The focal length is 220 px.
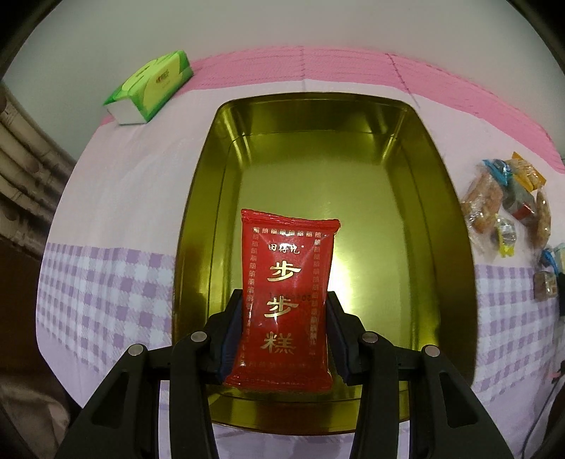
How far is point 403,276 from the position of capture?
14.0cm

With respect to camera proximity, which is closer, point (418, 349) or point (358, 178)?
point (418, 349)

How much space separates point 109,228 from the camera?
17.9 centimetres

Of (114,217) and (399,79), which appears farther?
(399,79)

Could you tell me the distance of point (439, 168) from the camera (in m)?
0.120

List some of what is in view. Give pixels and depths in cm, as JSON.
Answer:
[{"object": "green tissue pack", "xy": [151, 84], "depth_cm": 20.7}, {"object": "red snack packet", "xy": [286, 282], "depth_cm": 9.9}, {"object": "open gold tin", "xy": [441, 218], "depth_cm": 12.6}]

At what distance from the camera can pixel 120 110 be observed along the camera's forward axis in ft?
0.708

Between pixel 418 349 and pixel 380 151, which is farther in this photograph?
pixel 380 151

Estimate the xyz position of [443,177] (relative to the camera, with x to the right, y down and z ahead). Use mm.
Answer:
(112, -43, 117)

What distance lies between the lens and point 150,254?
0.164 m

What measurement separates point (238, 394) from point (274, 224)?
0.397ft

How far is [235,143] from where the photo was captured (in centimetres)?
19.0

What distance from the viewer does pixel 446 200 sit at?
0.117 m

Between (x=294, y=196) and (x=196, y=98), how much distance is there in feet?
0.719

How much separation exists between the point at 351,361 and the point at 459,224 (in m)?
0.108

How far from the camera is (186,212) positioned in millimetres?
119

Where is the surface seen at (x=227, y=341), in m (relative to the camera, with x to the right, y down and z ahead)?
(-0.022, 0.040, 0.076)

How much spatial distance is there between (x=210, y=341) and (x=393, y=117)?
215 millimetres
